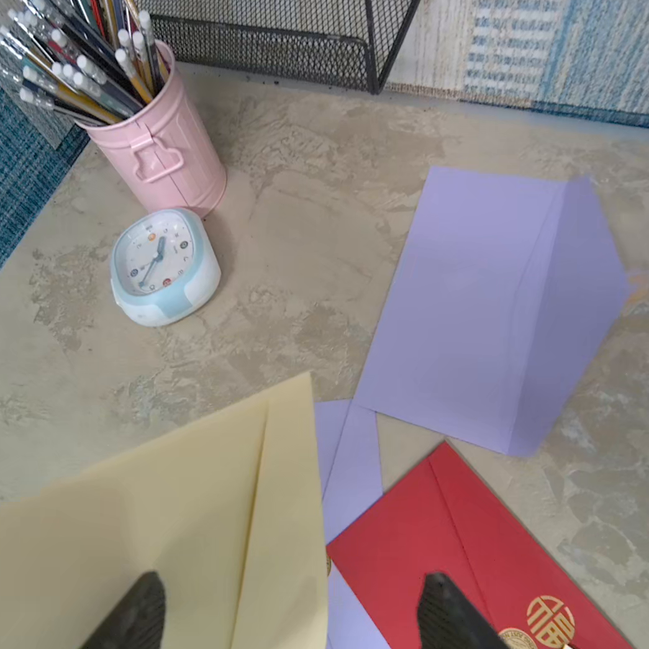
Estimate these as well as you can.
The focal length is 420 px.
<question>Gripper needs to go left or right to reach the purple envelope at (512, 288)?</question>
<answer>Right.</answer>
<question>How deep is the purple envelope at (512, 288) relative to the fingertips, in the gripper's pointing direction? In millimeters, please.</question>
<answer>About 258 mm.</answer>
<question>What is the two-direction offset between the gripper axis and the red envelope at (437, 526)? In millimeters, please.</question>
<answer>Right: 97 mm; down: 126 mm.</answer>
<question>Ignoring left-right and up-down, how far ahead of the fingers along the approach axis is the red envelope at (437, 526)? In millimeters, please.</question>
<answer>About 147 mm.</answer>
